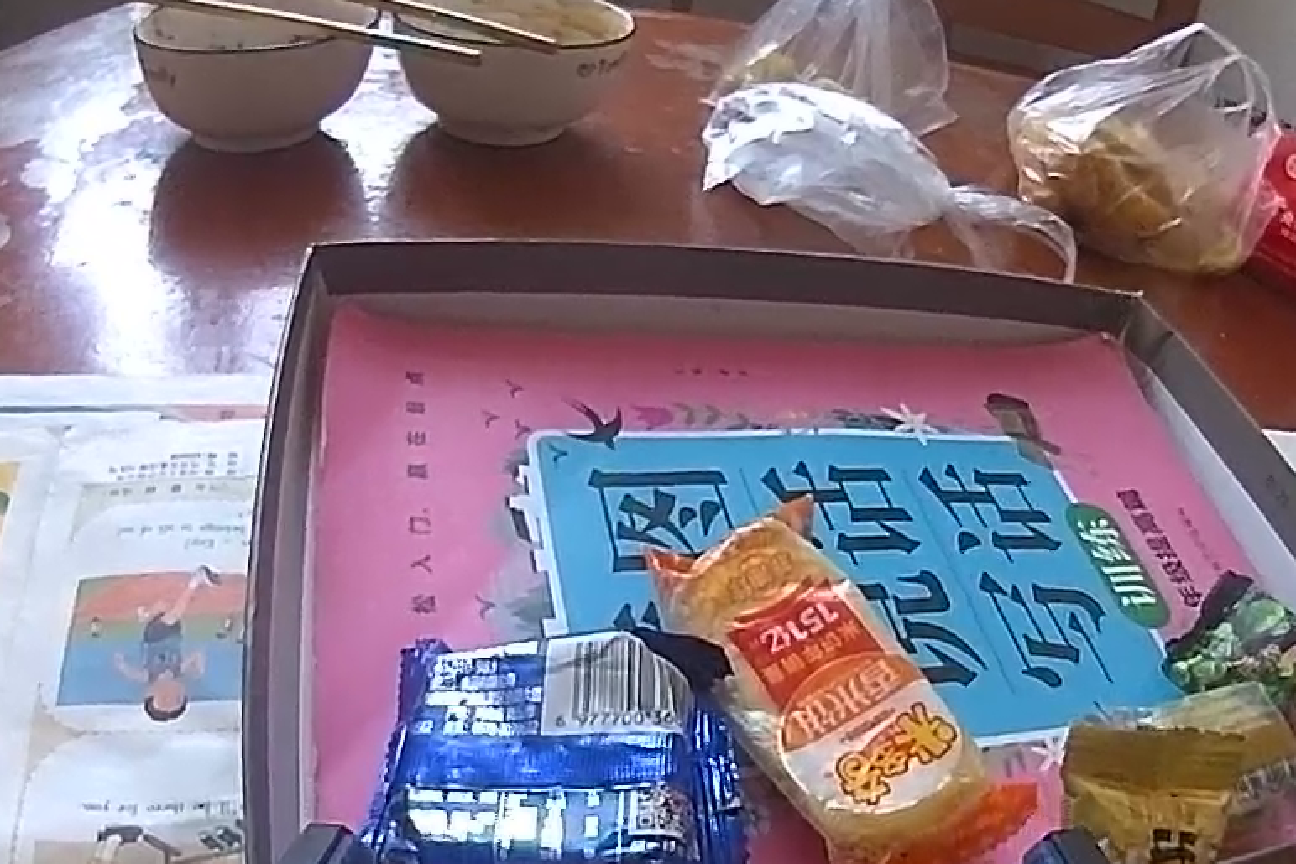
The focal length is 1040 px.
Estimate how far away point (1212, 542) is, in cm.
31.5
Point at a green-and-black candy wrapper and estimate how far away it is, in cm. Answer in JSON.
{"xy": [1268, 646], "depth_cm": 25.1}
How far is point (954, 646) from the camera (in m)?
0.259
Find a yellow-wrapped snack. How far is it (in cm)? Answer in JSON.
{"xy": [1150, 780], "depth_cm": 16.7}
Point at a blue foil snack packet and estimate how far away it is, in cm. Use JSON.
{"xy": [546, 814], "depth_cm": 17.4}
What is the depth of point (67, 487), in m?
0.250
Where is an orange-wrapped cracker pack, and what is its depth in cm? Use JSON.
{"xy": [831, 713], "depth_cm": 20.9}
